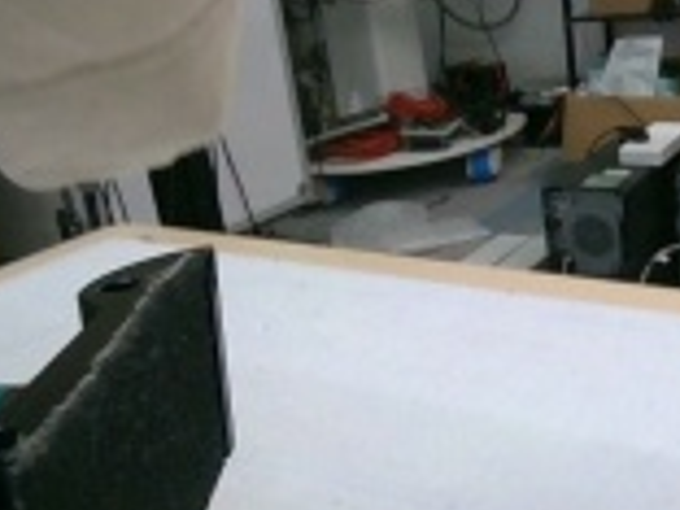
Measured from the camera, pixel <512, 215> is 276 centimeters away.
Depth-wise, pixel <656, 115> exceeds pixel <289, 350> by 205 centimeters.
The picture puts pixel <608, 316> at a depth of 51 centimeters.
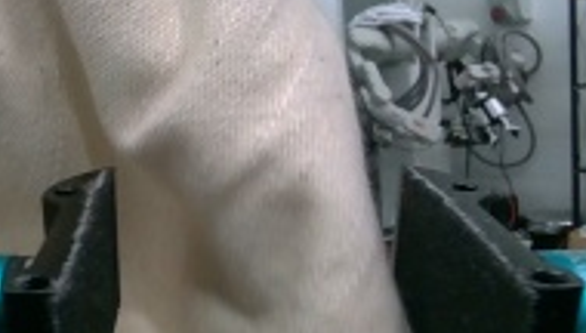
Measured from the camera, pixel <436, 161> is 329 centimeters away.
The picture puts pixel <504, 121> at a depth of 313 centimeters.
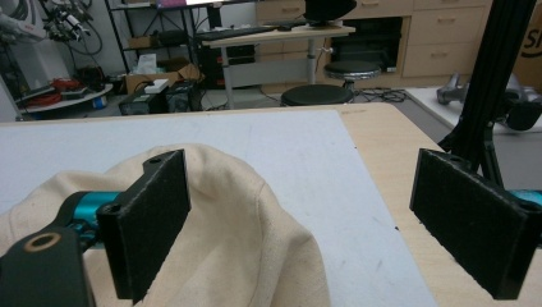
Measured from the camera, pixel <441, 288> is 17 centimeters away.
The picture puts pixel <402, 62> at a depth of 252 centimeters.
